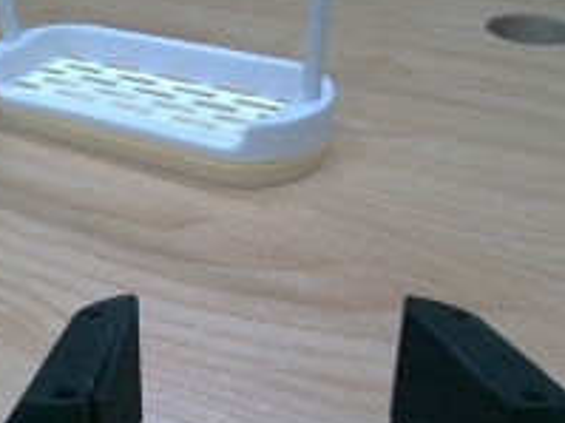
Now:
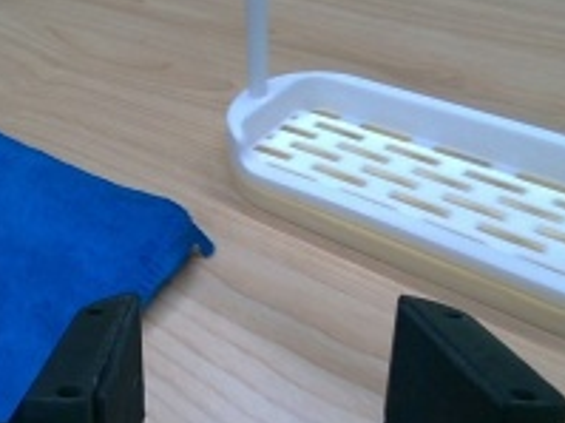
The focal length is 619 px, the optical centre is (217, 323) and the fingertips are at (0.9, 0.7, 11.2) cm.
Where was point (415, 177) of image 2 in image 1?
[135, 92]
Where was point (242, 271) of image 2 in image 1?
out of view
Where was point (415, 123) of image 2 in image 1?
[140, 56]
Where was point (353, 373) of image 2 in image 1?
[64, 222]
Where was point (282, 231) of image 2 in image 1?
[31, 142]
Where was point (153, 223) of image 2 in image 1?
out of view
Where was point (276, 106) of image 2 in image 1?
[31, 51]
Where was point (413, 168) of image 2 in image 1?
[134, 87]
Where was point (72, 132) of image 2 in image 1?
out of view
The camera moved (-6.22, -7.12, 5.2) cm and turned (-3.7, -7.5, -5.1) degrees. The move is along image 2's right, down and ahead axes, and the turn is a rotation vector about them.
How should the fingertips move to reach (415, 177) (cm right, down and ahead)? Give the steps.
Same point in image 1: (135, 92)
Lens distortion: small
Corrected for the turn = (135, 92) rotated by (3.7, 7.5, 5.1) degrees = (238, 44)
Shift in x = 238 − 415 = -177 px
Pixels from centre = 238 − 217 = 21 px
Depth = (focal length × move right − pixels from centre × move ahead) ÷ shift = (619 × (-6.22) − 21 × 5.2) ÷ (-177) = (-3850.18 − 109.2) ÷ (-177) = -3959.38 ÷ (-177) = 22.4 cm
Right of the camera = (x − centre x) × depth ÷ focal length = (415 − 217) × 22.4 ÷ 619 = 7.2 cm
Down from the camera = (y − centre y) × depth ÷ focal length = (177 − 323) × 22.4 ÷ 619 = -5.3 cm
From the fingertips = (right, down, depth) − fingertips = (7.2, -5.3, 22.4) − (0.9, 0.7, 11.2) = (6.3, -6.0, 11.2) cm
Between the fingers? no
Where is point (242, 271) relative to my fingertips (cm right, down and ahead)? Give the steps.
Same point in image 1: out of view, so can't triangulate
Depth by eye ≈ 21.4 cm
Right of the camera = (x − centre x) × depth ÷ focal length = (242 − 217) × 21.4 ÷ 619 = 0.9 cm
Down from the camera = (y − centre y) × depth ÷ focal length = (271 − 323) × 21.4 ÷ 619 = -1.8 cm
From the fingertips = (right, down, depth) − fingertips = (0.9, -1.8, 21.4) − (0.9, 0.7, 11.2) = (0.0, -2.5, 10.2) cm
Between the fingers? no
